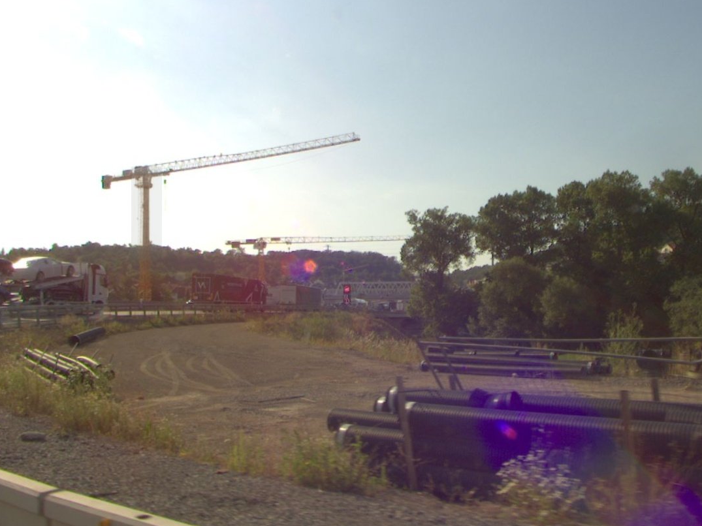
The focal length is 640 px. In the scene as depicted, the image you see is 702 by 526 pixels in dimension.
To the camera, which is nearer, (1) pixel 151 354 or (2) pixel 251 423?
(2) pixel 251 423

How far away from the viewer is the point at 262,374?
21377mm

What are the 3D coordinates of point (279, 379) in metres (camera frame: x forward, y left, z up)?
(20.34, 2.28, -3.56)

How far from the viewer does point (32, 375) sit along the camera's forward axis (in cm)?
1240

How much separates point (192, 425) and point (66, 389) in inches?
86.9

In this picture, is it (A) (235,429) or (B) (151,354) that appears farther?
(B) (151,354)

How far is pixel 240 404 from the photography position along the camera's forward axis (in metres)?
14.5

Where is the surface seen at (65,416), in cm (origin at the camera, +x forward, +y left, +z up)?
(913, 398, -206)

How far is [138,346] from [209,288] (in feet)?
137

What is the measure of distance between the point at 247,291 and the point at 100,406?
7075 cm

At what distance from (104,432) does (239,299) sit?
68.7 m

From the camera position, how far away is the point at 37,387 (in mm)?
12479

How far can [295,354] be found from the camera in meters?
27.9

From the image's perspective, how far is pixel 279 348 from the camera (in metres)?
30.2

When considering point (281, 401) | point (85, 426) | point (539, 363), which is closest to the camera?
point (85, 426)

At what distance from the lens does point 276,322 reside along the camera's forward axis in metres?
58.4

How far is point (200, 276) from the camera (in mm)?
70837

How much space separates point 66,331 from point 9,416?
24217 mm

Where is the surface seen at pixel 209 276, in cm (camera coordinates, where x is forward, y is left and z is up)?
(7058, 1522, -147)

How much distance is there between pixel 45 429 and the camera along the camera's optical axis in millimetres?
9083

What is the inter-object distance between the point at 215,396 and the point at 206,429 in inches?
198

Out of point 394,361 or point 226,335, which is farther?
point 226,335

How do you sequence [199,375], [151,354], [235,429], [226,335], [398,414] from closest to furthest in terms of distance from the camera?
[398,414], [235,429], [199,375], [151,354], [226,335]
